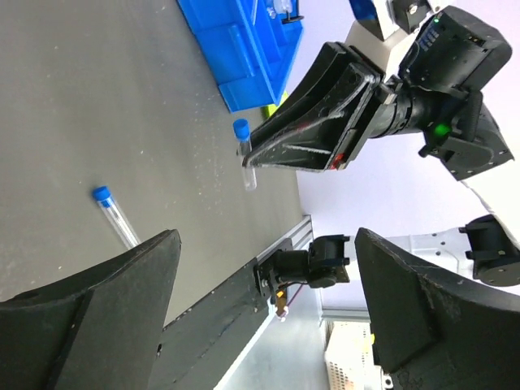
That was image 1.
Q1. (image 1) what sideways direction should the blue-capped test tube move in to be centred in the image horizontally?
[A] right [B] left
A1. A

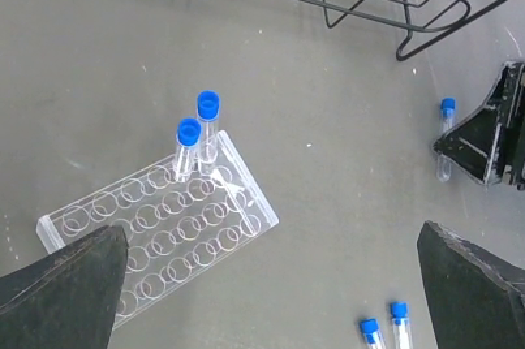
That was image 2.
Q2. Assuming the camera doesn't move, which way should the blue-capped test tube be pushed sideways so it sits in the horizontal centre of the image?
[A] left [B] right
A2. A

